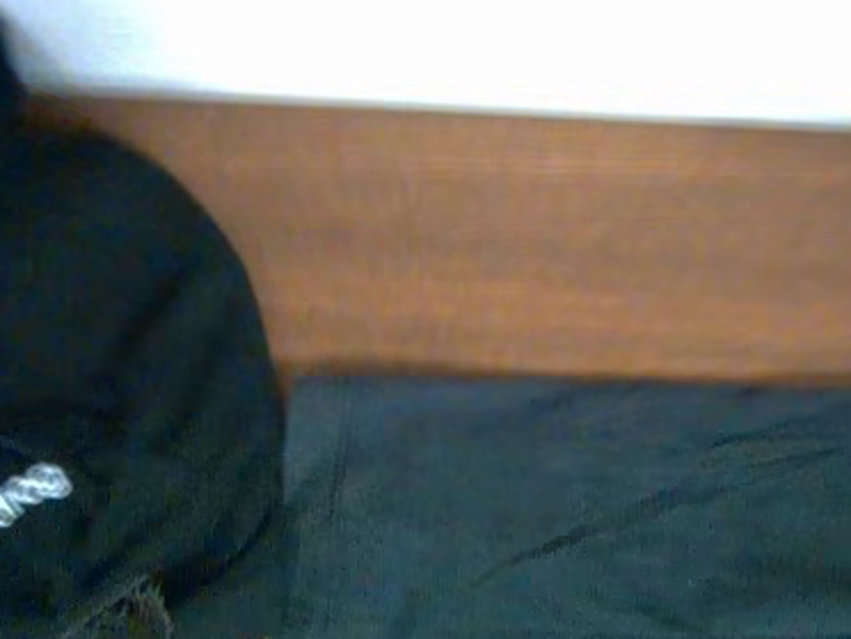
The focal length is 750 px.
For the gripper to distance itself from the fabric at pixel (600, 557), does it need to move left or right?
left
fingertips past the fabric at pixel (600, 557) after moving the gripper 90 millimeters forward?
no
